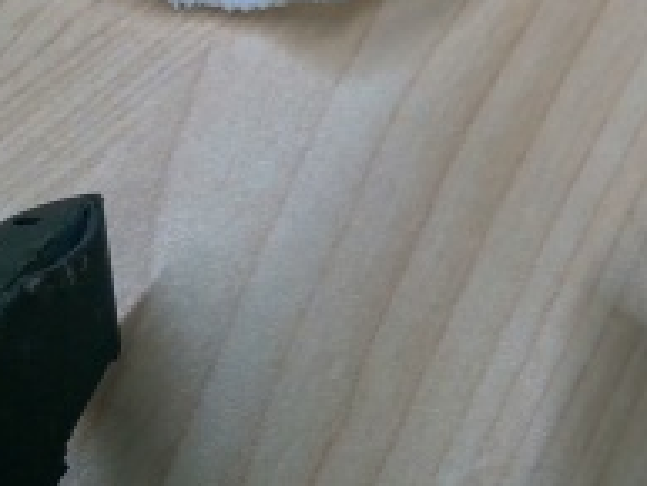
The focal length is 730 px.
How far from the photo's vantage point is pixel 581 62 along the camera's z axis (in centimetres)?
12.2

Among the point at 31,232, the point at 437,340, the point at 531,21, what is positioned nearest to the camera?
the point at 31,232

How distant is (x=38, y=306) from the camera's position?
0.240ft

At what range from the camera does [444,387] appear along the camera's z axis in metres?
0.099

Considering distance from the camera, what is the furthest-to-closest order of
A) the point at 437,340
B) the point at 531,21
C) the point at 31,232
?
1. the point at 531,21
2. the point at 437,340
3. the point at 31,232

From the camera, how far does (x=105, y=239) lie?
0.088 metres

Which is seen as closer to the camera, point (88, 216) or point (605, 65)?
point (88, 216)

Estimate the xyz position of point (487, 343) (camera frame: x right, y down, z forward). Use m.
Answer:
(0.023, 0.014, 0.101)

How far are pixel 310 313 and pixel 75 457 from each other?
0.037 meters

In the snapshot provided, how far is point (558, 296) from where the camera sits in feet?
0.342

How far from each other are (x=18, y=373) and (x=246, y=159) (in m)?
0.055

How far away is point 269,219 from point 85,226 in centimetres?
3.2

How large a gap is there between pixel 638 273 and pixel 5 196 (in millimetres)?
96

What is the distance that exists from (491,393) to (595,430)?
0.015 metres

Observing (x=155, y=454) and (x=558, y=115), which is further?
(x=558, y=115)

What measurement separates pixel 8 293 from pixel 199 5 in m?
0.076

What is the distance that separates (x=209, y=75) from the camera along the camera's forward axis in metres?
0.121

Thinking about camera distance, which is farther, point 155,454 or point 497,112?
point 497,112

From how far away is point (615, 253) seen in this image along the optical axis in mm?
107

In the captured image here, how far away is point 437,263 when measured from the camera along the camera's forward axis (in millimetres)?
107

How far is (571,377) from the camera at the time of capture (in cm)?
9.9

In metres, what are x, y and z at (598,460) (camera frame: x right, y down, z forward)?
(0.036, 0.029, 0.094)

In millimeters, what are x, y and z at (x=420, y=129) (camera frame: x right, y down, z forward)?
(16, -18, 116)
